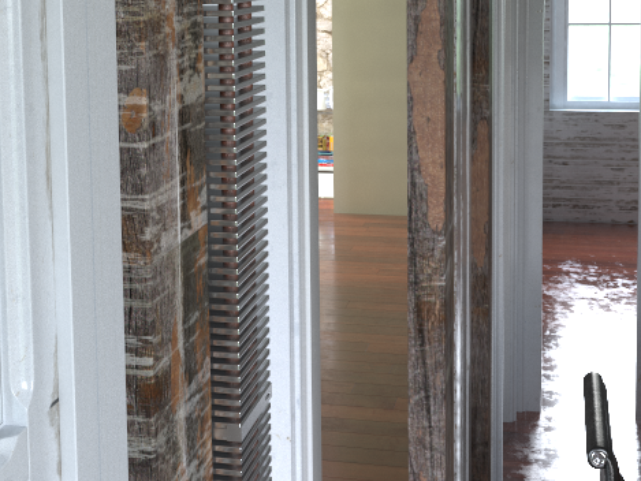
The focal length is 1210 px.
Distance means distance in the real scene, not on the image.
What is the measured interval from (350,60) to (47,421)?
27.0 feet

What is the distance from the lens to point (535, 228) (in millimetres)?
5080

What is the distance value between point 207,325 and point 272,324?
154 cm

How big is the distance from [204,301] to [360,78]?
7.95 meters

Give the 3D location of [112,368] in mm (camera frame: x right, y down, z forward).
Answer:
(-146, 89, 863)

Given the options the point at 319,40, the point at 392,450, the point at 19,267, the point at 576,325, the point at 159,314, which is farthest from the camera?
the point at 319,40

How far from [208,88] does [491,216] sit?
2669 mm

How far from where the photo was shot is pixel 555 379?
222 inches

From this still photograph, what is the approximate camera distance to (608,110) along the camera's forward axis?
867 cm

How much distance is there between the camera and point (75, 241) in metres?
0.78

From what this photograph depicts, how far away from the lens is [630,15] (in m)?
8.55

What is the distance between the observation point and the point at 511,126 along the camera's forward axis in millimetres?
4864

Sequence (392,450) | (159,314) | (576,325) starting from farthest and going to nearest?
(576,325) > (392,450) > (159,314)

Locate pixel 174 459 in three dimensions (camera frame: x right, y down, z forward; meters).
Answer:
(-0.12, 0.17, 0.98)

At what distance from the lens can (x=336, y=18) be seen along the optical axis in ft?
28.9

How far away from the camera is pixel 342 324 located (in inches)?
253

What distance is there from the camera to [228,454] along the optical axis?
110 centimetres

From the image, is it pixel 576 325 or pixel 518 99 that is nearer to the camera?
pixel 518 99

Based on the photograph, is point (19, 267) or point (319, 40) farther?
point (319, 40)

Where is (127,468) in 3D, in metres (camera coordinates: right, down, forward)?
(-0.14, 0.16, 0.91)

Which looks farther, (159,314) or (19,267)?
(159,314)

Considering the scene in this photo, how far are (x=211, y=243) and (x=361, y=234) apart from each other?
292 inches

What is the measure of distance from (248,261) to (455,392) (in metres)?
2.03
